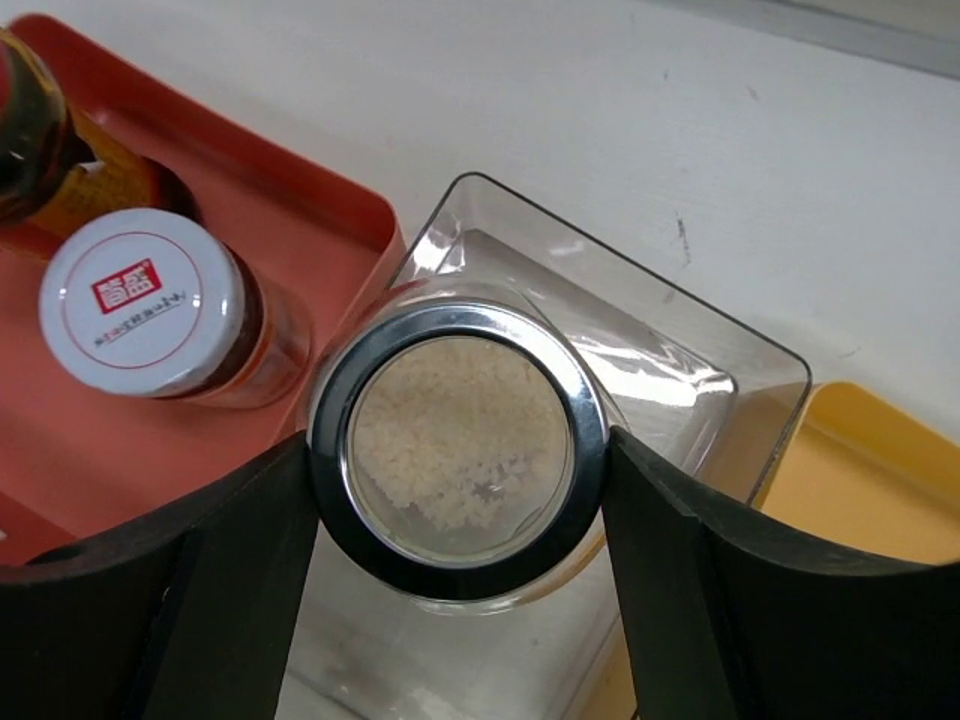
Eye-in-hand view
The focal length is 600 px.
the round jar located at <152, 311> real-world length:
10.2 centimetres.
width of the round jar located at <152, 311> in scene:
5.8 centimetres.
